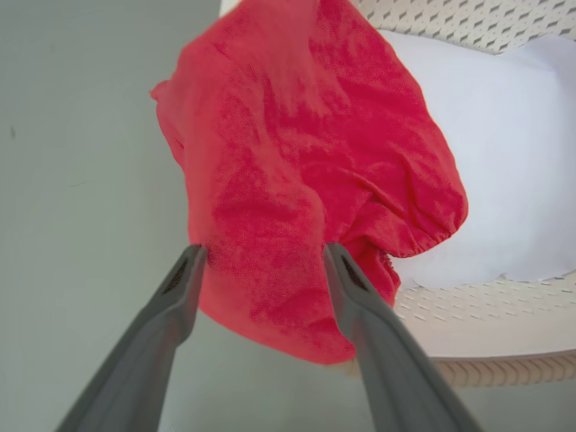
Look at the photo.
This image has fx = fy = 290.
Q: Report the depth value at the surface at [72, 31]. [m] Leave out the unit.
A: 0.252
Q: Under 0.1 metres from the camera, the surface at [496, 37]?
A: no
